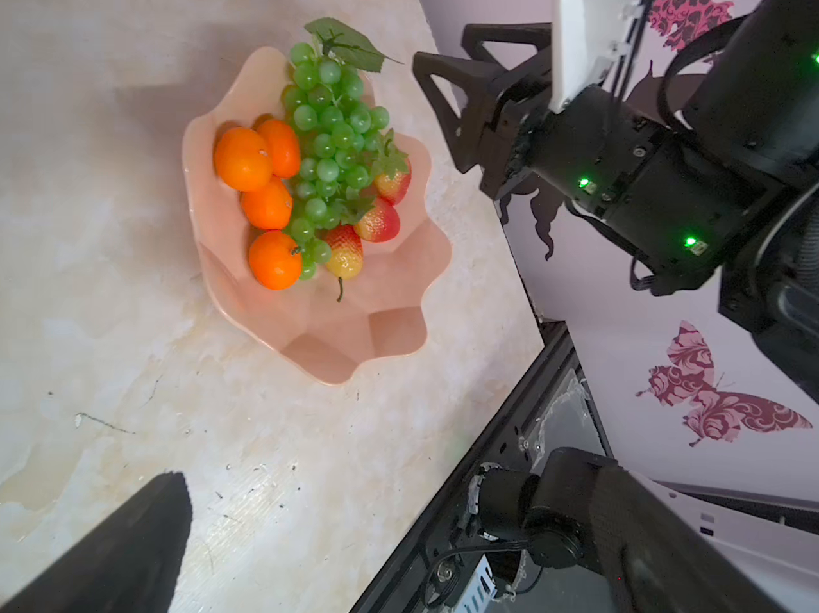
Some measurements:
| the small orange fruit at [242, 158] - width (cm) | 3.7 |
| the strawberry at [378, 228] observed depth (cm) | 38.5 |
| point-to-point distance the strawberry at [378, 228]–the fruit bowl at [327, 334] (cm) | 9.9 |
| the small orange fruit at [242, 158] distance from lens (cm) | 29.6 |
